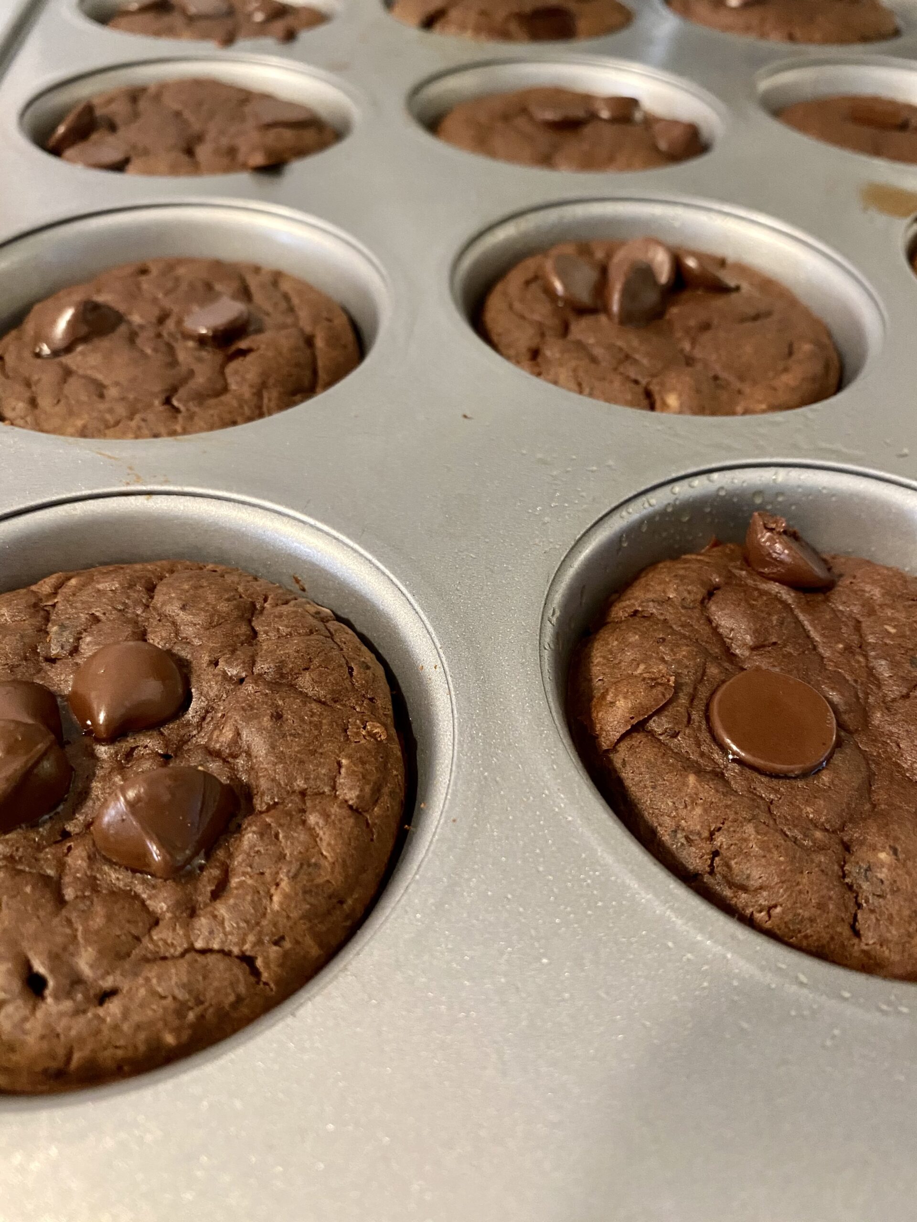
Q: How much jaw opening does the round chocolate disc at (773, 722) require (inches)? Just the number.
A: 0.6
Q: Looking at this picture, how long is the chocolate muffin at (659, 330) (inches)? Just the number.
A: 2.2
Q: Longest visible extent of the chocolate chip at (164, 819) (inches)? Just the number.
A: 0.6
